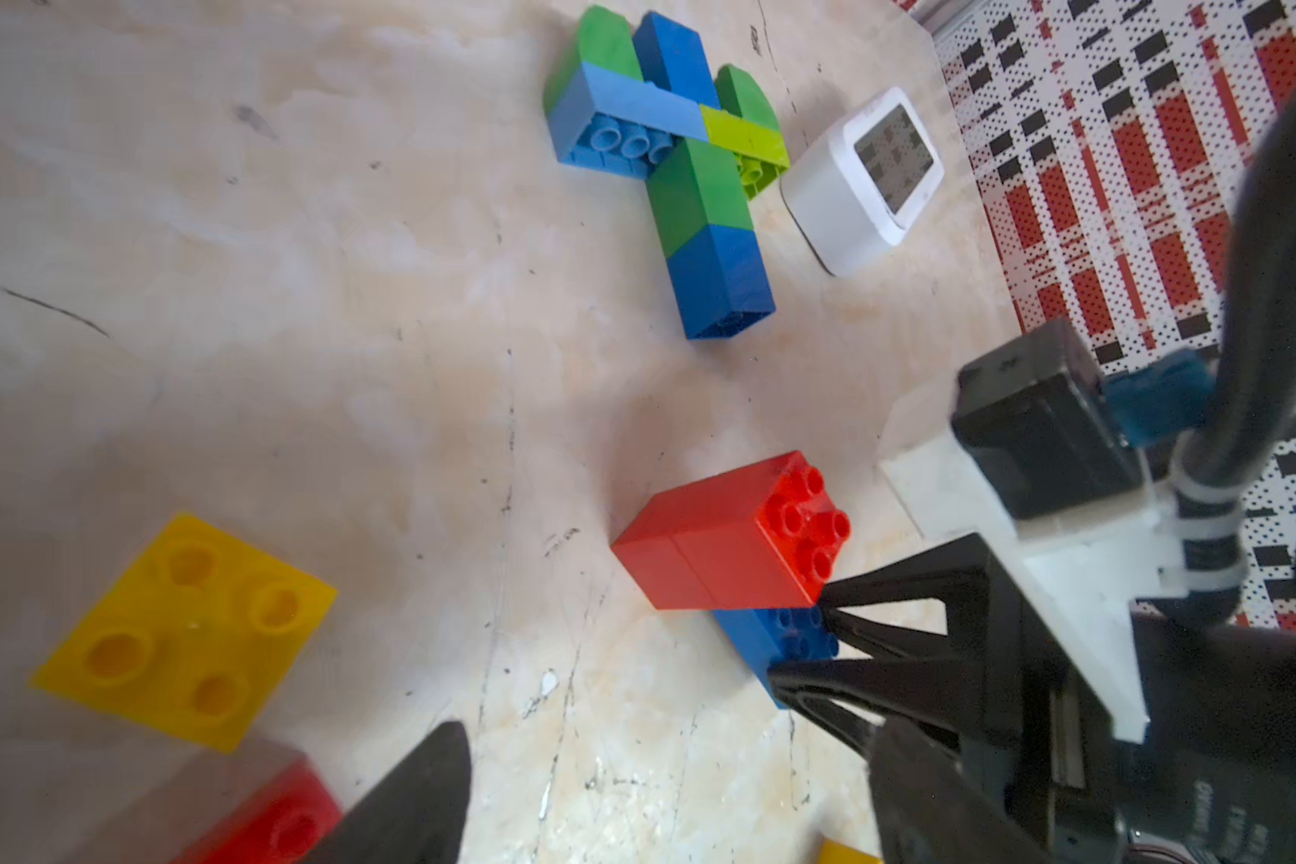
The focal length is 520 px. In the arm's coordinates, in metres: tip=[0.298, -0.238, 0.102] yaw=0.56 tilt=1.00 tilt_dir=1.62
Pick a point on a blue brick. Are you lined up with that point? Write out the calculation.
Blue brick: pixel (716, 267)
Where the gripper would land if it went straight down: (494, 714)
Error right in the image ~ 0.066 m
Error up in the image ~ 0.166 m
Image right, in the arm's axes = (cos(yaw), sin(yaw)) = (cos(0.56), sin(0.56)) = (0.847, 0.531)
Image up, in the arm's axes = (-sin(yaw), cos(yaw)) = (-0.531, 0.847)
Move = error right * image right + error up * image up = 0.066 * (0.847, 0.531) + 0.166 * (-0.531, 0.847) = (-0.032, 0.176) m
Goal = tip + move = (0.298, -0.238) + (-0.032, 0.176) = (0.266, -0.062) m
Distance to move = sqrt((-0.032)**2 + 0.176**2) = 0.179 m
Lined up (within 0.02 m)? 0.179 >= 0.02, so no
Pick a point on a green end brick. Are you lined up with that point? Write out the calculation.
Green end brick: pixel (695, 190)
Where the gripper would land if it went straight down: (494, 714)
Error right in the image ~ 0.053 m
Error up in the image ~ 0.198 m
Image right, in the arm's axes = (cos(yaw), sin(yaw)) = (cos(0.56), sin(0.56)) = (0.847, 0.531)
Image up, in the arm's axes = (-sin(yaw), cos(yaw)) = (-0.531, 0.847)
Move = error right * image right + error up * image up = 0.053 * (0.847, 0.531) + 0.198 * (-0.531, 0.847) = (-0.060, 0.196) m
Goal = tip + move = (0.298, -0.238) + (-0.060, 0.196) = (0.238, -0.042) m
Distance to move = sqrt((-0.060)**2 + 0.196**2) = 0.205 m
Lined up (within 0.02 m)? 0.205 >= 0.02, so no
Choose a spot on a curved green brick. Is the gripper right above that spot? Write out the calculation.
Curved green brick: pixel (741, 94)
Where the gripper would land if it went straight down: (494, 714)
Error right in the image ~ 0.080 m
Error up in the image ~ 0.269 m
Image right, in the arm's axes = (cos(yaw), sin(yaw)) = (cos(0.56), sin(0.56)) = (0.847, 0.531)
Image up, in the arm's axes = (-sin(yaw), cos(yaw)) = (-0.531, 0.847)
Move = error right * image right + error up * image up = 0.080 * (0.847, 0.531) + 0.269 * (-0.531, 0.847) = (-0.075, 0.270) m
Goal = tip + move = (0.298, -0.238) + (-0.075, 0.270) = (0.223, 0.032) m
Distance to move = sqrt((-0.075)**2 + 0.270**2) = 0.280 m
Lined up (within 0.02 m)? 0.280 >= 0.02, so no
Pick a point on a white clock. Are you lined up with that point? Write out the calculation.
White clock: pixel (864, 178)
Where the gripper would land if it went straight down: (494, 714)
Error right in the image ~ 0.165 m
Error up in the image ~ 0.260 m
Image right, in the arm's axes = (cos(yaw), sin(yaw)) = (cos(0.56), sin(0.56)) = (0.847, 0.531)
Image up, in the arm's axes = (-sin(yaw), cos(yaw)) = (-0.531, 0.847)
Move = error right * image right + error up * image up = 0.165 * (0.847, 0.531) + 0.260 * (-0.531, 0.847) = (0.002, 0.308) m
Goal = tip + move = (0.298, -0.238) + (0.002, 0.308) = (0.300, 0.070) m
Distance to move = sqrt(0.002**2 + 0.308**2) = 0.308 m
Lined up (within 0.02 m)? 0.308 >= 0.02, so no
